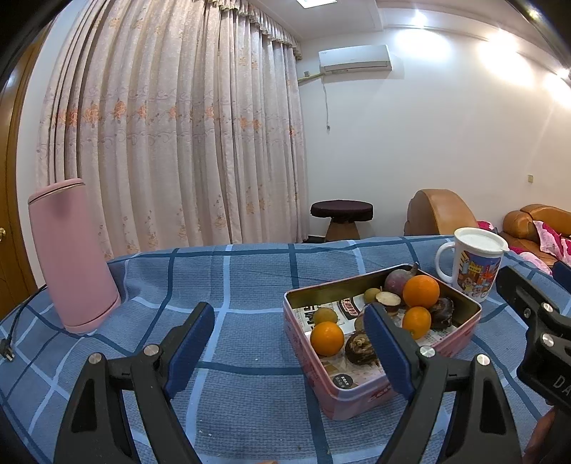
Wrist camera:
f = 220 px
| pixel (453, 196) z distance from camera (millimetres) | 1092 |
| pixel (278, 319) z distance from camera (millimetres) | 276 |
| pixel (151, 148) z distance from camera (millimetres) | 957 |
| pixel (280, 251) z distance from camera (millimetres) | 353 |
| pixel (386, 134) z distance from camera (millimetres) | 1999 |
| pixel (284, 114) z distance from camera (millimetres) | 1976 |
